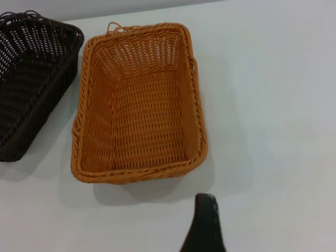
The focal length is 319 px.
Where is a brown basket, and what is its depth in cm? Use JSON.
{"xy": [139, 105], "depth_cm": 58.8}
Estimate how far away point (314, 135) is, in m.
0.51
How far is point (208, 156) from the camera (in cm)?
51.9
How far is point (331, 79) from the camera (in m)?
0.56
